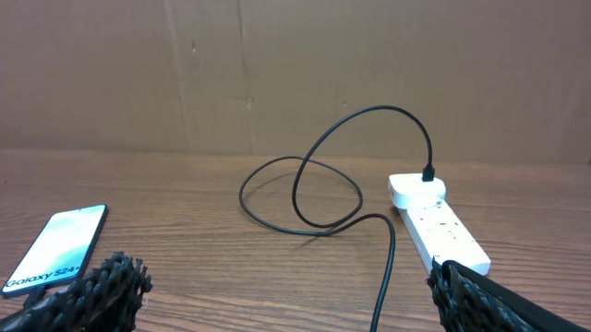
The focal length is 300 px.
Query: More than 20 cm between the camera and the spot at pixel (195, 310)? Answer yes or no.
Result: yes
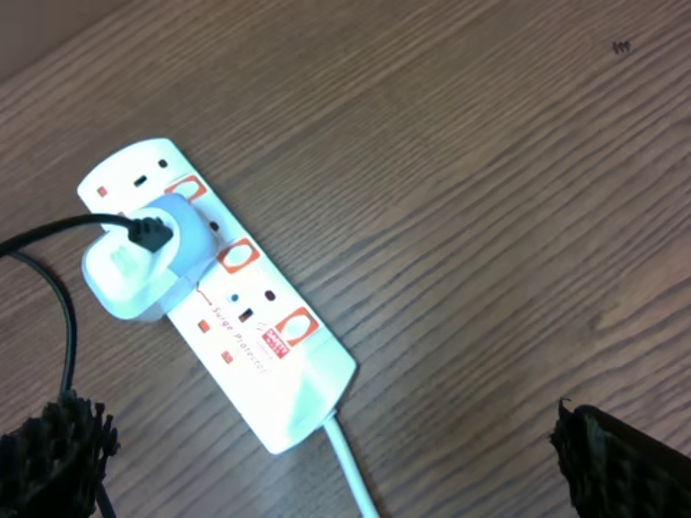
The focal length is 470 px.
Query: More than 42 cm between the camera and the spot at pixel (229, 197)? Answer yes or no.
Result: no
